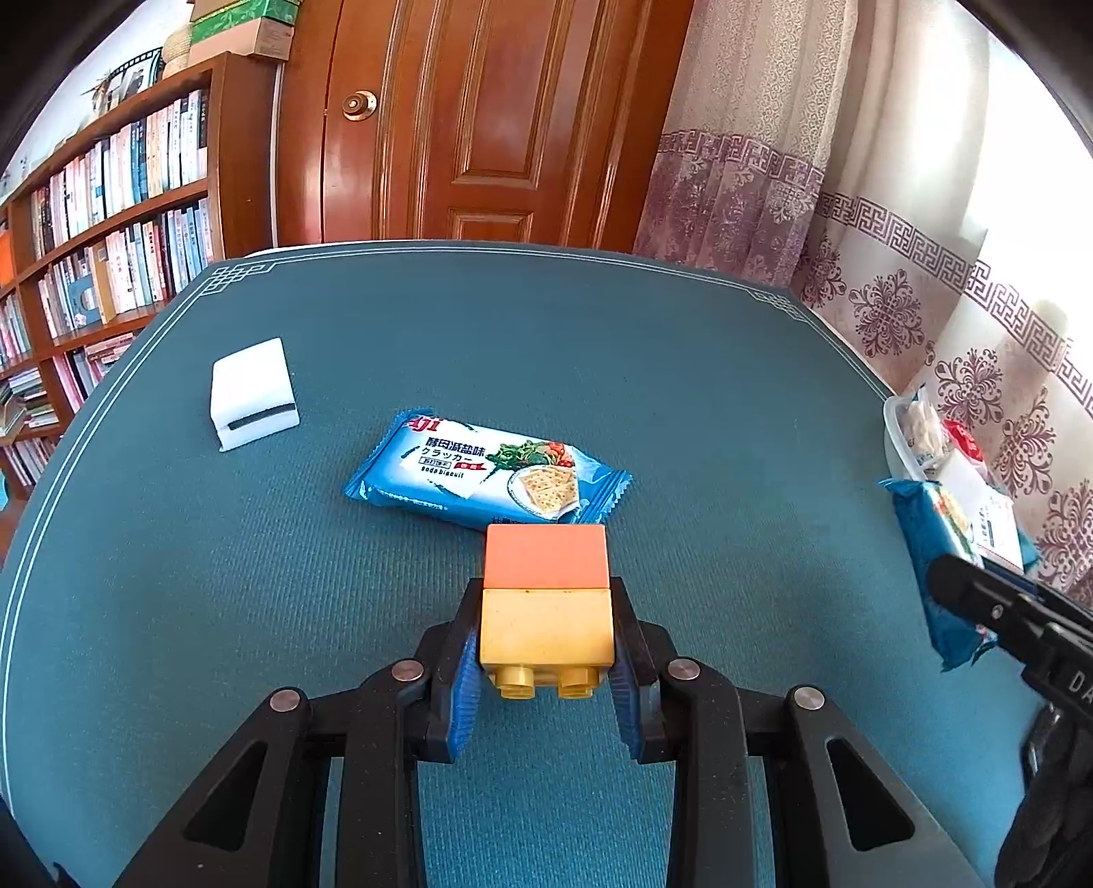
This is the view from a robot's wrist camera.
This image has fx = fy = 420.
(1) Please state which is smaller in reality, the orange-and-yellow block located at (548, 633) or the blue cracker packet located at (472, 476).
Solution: the orange-and-yellow block
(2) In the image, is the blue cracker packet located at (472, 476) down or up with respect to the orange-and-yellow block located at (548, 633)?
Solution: up
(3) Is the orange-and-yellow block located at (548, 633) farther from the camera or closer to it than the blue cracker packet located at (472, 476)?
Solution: closer
